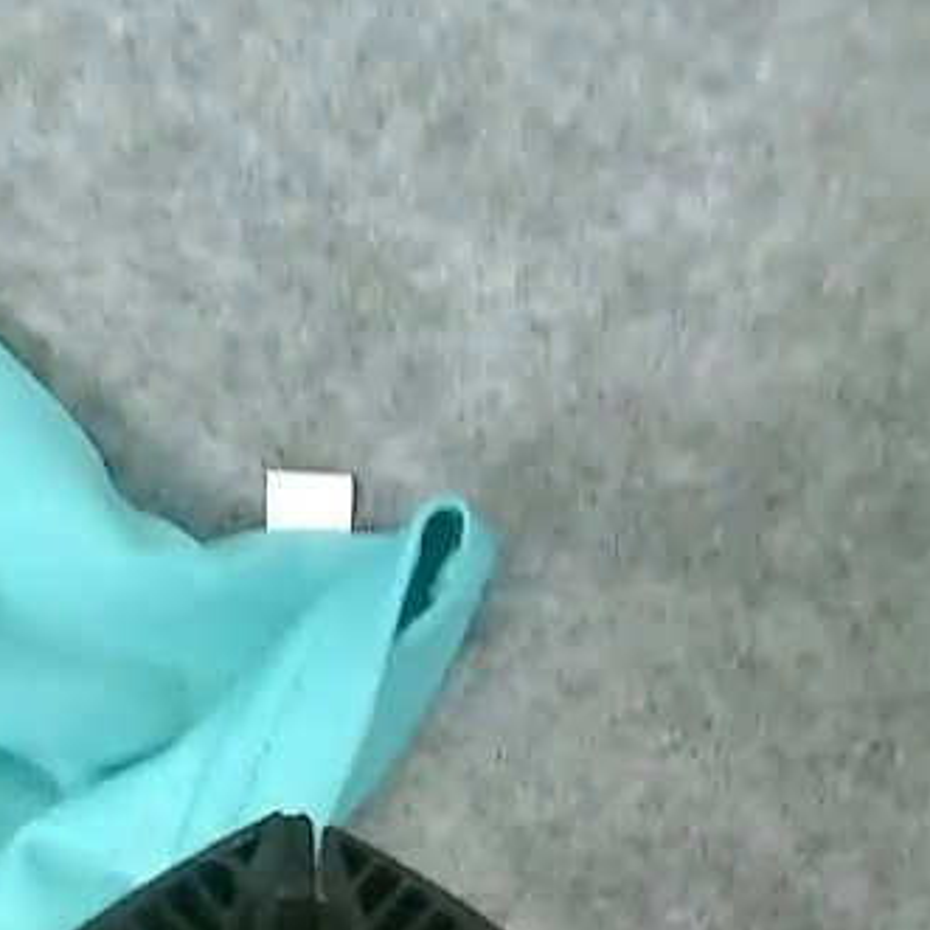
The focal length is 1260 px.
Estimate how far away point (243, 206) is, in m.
0.195
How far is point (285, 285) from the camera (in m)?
0.197
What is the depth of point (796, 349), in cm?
20.7
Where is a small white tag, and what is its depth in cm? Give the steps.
Position in the image: (310, 504)
Opposite edges: (264, 498), (356, 502)
Size in pixels = sqrt((356 - 264)^2 + (502 - 498)^2) = 92 px
Real size ≈ 1.5 cm
Distance from the camera = focal length * real size / size in pixels = 1260 * 1.5 / 92 = 20.5 cm
